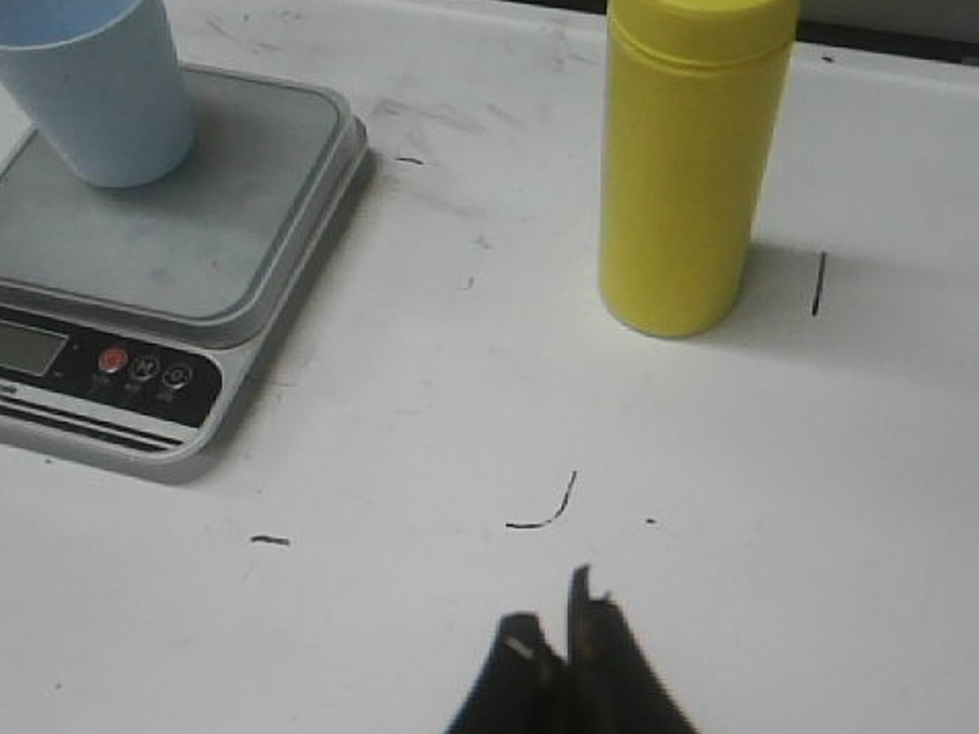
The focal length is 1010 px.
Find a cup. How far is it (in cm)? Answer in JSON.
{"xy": [64, 19], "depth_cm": 42.5}
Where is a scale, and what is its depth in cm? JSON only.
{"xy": [95, 323], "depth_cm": 42.8}
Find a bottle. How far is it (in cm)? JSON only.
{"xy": [704, 13], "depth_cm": 30.9}
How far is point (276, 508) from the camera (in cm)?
40.1
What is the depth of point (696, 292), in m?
0.421
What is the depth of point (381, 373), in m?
0.436
